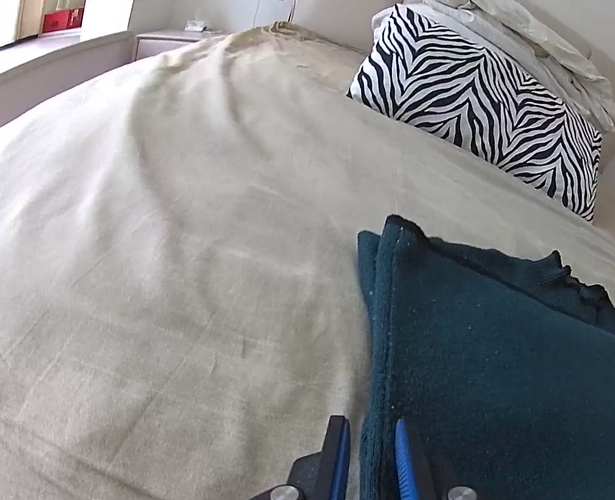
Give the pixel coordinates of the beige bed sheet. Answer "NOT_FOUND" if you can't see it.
(102, 287)

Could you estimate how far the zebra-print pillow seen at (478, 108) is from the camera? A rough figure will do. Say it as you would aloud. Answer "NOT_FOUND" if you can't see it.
Six hundred thirty-six millimetres

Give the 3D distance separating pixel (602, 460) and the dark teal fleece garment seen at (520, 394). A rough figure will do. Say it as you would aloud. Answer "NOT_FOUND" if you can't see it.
Eighty-two millimetres

